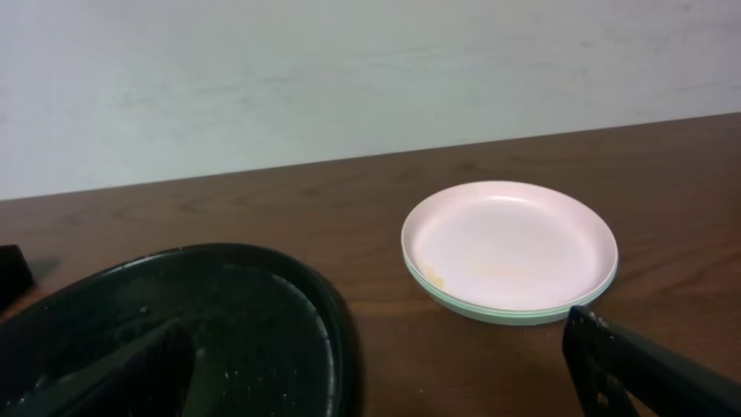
Q: what sideways move puts the gripper in line with the white plate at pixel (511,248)? Report lengths in cm.
A: 13.6 cm to the right
Q: Robot, how far forward along the tool axis is the white plate from your fingertips? Report lengths in cm.
A: Approximately 23.9 cm
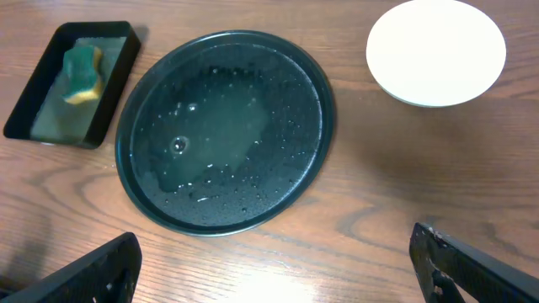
Q: what sideways move puts the gripper in line with the round tray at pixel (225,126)? Report lengths in cm.
A: 7.1 cm to the left
Q: Robot, how far forward along the tool axis is the round tray from your fingertips? Report lengths in cm.
A: Approximately 35.1 cm
